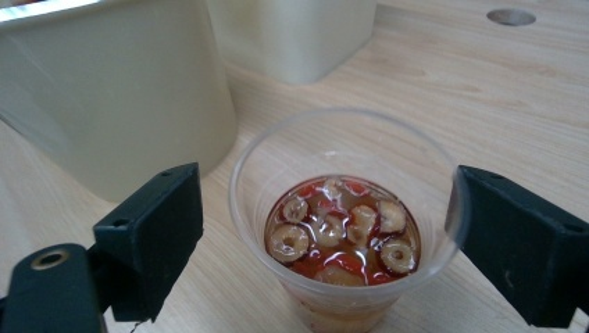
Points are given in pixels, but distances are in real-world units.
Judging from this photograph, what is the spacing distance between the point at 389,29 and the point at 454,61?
97mm

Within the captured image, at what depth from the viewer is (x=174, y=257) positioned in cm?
7.8

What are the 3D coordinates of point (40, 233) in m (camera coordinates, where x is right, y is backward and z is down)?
(-0.175, -0.207, 0.047)

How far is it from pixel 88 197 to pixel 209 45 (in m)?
0.146

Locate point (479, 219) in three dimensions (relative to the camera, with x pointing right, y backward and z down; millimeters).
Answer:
(50, -81, 15)

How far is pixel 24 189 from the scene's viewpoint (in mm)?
238

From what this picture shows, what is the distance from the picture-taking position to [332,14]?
26.9 cm

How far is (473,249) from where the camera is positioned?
0.084 m

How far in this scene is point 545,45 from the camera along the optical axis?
1.008ft

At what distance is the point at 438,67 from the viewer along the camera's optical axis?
299 millimetres

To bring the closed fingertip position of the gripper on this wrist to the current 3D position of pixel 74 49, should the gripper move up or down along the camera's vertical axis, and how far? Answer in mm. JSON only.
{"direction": "up", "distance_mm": 59}

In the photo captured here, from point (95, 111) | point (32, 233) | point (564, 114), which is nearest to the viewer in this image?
point (95, 111)

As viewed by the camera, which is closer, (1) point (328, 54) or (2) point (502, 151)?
(2) point (502, 151)

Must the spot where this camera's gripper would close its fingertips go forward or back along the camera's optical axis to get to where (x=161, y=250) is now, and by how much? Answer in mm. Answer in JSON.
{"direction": "back", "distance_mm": 40}

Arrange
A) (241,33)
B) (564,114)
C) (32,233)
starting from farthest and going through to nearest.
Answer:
1. (241,33)
2. (564,114)
3. (32,233)

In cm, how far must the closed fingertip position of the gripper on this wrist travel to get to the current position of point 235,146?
15.0

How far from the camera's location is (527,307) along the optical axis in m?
0.068

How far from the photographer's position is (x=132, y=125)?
6.86 inches

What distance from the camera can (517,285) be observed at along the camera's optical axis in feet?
0.230

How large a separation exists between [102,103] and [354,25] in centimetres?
24.7

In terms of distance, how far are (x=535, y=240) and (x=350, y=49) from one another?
0.292m

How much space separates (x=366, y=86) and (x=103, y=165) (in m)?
0.226

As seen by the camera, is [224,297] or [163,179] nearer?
[163,179]

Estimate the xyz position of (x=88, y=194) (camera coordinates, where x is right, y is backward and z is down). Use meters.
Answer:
(-0.156, -0.227, 0.022)

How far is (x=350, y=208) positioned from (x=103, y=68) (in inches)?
5.34

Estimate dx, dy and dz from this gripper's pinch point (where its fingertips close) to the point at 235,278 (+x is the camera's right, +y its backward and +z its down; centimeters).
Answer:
(-4.2, -5.9, 5.7)

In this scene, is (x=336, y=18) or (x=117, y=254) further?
(x=336, y=18)
